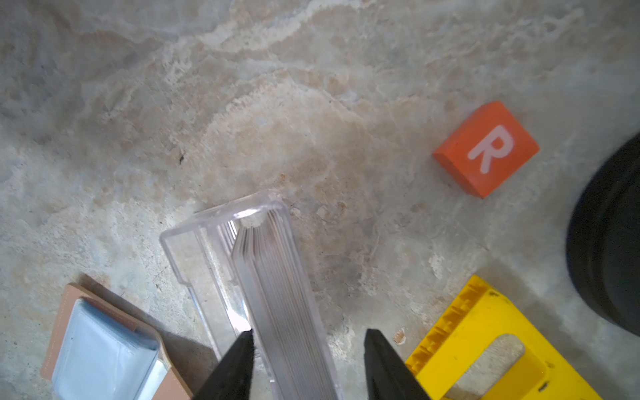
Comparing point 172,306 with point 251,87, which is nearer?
point 251,87

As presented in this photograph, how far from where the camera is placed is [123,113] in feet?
0.460

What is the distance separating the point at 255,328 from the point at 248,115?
0.109m

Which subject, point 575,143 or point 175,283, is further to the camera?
point 175,283

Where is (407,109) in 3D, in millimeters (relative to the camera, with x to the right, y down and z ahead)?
(52, -52, 118)

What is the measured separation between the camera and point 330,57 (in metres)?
0.118

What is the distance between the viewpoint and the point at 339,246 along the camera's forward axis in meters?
0.140

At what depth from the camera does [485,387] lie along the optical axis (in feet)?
0.482

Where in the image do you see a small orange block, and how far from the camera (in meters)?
[488, 149], 0.104 meters

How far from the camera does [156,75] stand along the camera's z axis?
13.2 cm

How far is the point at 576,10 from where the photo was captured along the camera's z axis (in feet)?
0.331

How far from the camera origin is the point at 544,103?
0.359 feet

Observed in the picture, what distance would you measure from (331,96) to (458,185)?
8.3cm

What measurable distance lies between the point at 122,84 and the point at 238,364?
163 mm

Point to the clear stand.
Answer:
(194, 249)

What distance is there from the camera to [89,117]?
14.4cm

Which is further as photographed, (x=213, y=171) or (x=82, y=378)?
(x=82, y=378)

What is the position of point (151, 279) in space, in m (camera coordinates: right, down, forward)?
(-0.117, 0.044, 0.166)

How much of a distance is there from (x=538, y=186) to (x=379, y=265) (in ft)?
0.299
